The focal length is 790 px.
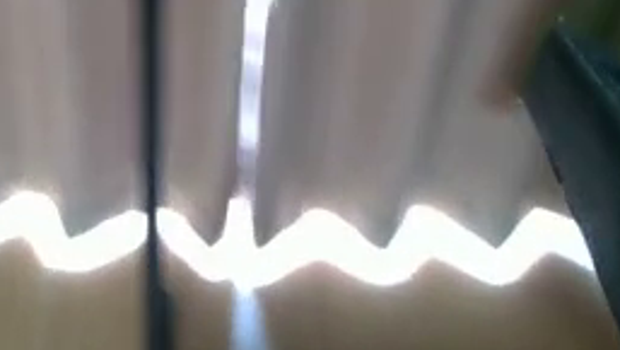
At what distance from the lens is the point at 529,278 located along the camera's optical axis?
1143 mm

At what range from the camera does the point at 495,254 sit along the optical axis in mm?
1161

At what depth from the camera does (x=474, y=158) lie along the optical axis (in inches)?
39.66

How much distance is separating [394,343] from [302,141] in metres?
0.296

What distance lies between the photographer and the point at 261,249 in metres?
1.096

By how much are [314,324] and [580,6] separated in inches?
19.79

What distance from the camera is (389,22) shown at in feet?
2.727

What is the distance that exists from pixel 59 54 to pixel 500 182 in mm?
573

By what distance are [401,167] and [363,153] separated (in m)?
0.056

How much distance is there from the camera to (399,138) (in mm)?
966

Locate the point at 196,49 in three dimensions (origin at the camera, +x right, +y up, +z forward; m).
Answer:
(-0.122, 0.136, 0.837)

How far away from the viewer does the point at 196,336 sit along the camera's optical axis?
3.357 ft

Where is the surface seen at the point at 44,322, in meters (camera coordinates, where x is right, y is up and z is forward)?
(-0.346, -0.193, 1.008)

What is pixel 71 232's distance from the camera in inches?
42.48

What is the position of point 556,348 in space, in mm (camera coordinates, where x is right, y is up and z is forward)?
(304, -216, 1082)

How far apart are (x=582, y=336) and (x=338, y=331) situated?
311mm

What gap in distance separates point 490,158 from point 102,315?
1.744 ft

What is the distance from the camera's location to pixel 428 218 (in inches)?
42.90
